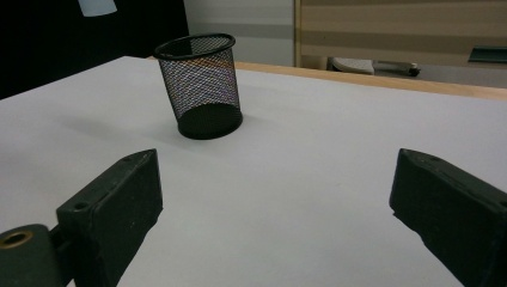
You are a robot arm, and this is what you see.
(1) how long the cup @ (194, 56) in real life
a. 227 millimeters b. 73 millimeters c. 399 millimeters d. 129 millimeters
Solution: d
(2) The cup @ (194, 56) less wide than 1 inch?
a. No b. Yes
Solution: a
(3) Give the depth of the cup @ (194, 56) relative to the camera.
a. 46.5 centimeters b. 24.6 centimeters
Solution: b
